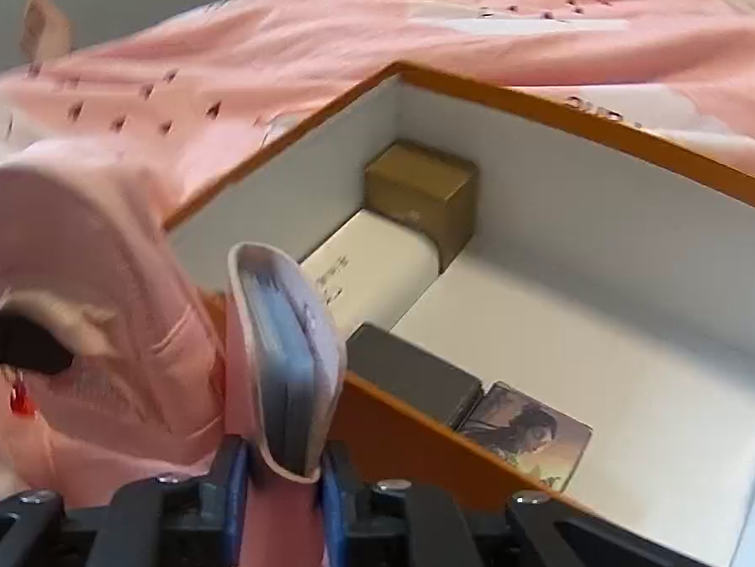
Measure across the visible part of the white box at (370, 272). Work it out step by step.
True size ≈ 6.4 cm
Opposite edges: (334, 233), (405, 311)
Apparent size = √((405 - 334)² + (311 - 233)²) = 105 px
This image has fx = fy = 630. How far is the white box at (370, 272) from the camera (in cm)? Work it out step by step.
Distance = focal length × true size / apparent size = 630 × 6.4 / 105 = 38.4 cm
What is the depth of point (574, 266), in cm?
35.5
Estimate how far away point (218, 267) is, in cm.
30.7
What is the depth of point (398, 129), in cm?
37.9
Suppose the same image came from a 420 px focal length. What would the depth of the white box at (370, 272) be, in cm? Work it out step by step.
Distance = focal length × true size / apparent size = 420 × 6.4 / 105 = 25.6 cm
